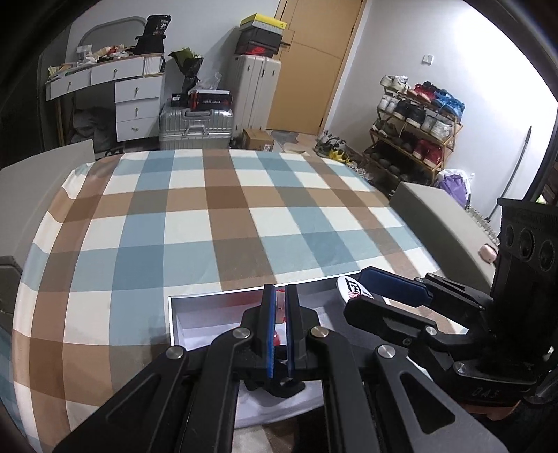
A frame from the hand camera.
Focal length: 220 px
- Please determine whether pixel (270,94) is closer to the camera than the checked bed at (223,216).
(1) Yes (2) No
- (2) No
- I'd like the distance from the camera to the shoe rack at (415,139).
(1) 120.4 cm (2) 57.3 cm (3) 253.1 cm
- (1) 120.4 cm
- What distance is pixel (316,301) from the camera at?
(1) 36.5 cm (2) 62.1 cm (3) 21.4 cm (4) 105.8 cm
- (3) 21.4 cm
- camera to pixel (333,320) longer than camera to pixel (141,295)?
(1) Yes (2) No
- (1) Yes
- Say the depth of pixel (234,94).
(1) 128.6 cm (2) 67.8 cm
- (1) 128.6 cm
